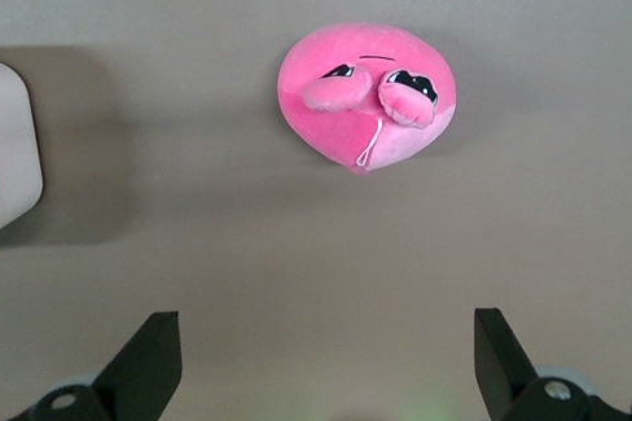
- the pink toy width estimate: 16.1 cm.
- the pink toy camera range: 42.5 cm.
